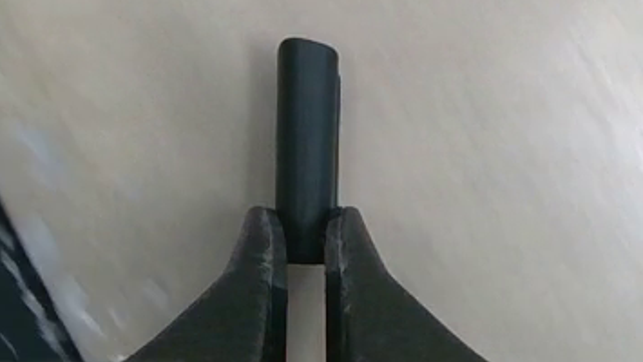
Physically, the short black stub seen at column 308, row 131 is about 41 mm in length.
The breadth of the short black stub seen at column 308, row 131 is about 11 mm.
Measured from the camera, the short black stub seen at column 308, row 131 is 146 mm away.
